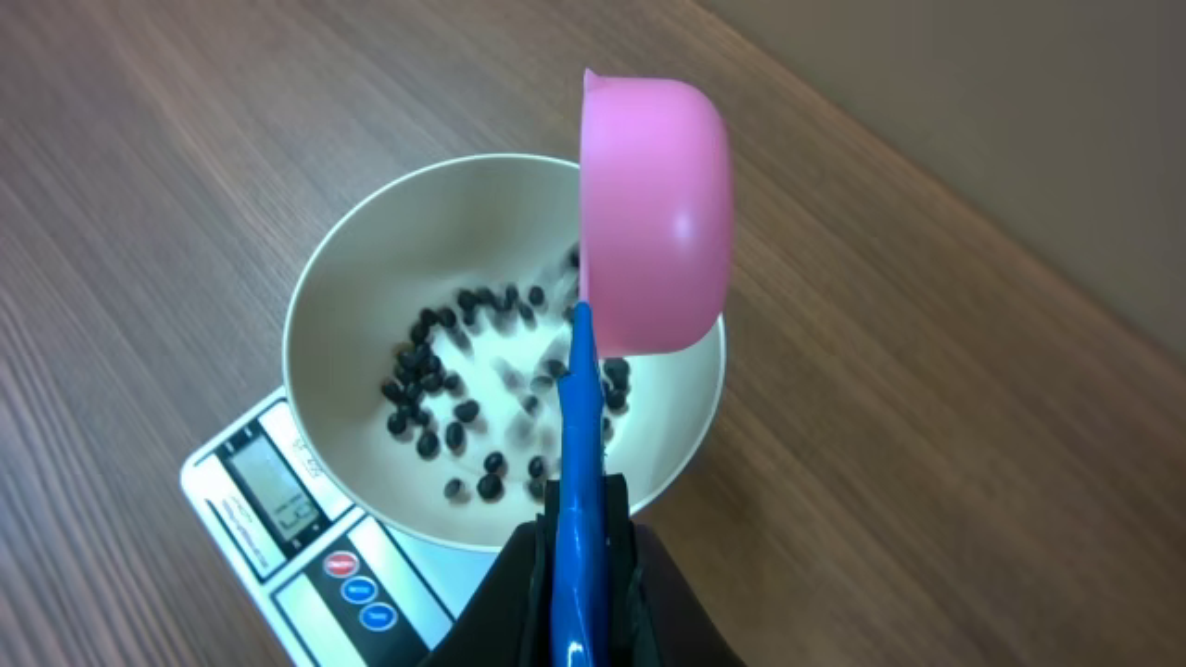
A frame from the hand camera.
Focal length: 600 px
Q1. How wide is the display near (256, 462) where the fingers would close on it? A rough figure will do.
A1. The real-world width of the display near (256, 462) is close to 2 centimeters.

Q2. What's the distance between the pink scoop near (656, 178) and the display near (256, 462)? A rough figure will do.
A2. The estimated distance from the display near (256, 462) to the pink scoop near (656, 178) is 25 centimeters.

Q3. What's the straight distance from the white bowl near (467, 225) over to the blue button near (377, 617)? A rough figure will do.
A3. distance from the white bowl near (467, 225) to the blue button near (377, 617) is roughly 18 centimeters

